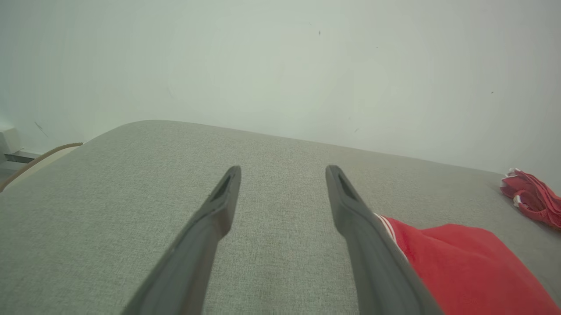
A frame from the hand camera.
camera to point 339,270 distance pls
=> Its depth is about 21.0 cm.
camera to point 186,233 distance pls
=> Its depth is about 6.9 cm.
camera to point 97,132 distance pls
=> Its depth is about 66.7 cm.
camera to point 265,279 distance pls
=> Its depth is about 19.3 cm.
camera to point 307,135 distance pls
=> Its depth is about 68.3 cm.
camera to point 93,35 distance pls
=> Its depth is about 54.7 cm.
